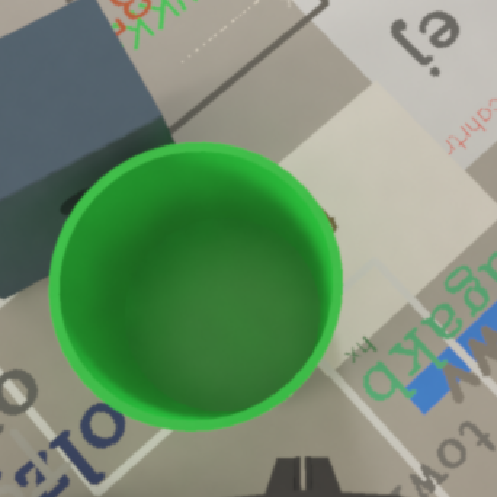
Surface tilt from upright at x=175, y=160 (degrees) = 1°
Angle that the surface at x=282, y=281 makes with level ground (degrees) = 0°
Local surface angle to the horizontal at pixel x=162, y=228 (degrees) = 88°
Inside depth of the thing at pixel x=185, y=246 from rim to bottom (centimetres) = 7.3 centimeters
